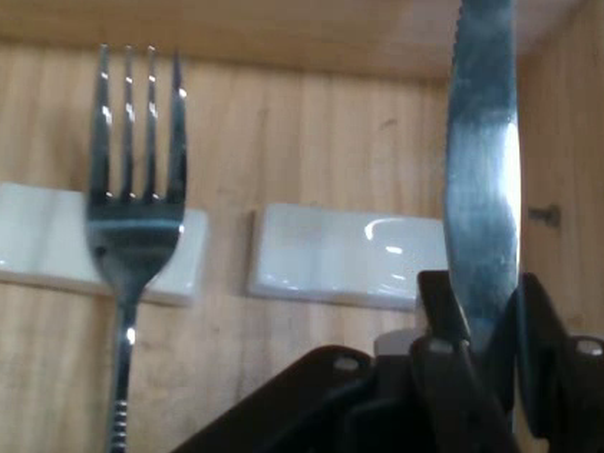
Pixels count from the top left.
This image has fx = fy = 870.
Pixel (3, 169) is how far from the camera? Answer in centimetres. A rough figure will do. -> 32 cm, roughly.
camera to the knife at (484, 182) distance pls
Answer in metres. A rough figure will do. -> I'd estimate 0.17 m.
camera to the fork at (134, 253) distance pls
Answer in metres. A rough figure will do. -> I'd estimate 0.29 m.
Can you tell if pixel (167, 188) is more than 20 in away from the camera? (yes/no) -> no
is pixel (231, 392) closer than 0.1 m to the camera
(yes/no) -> no
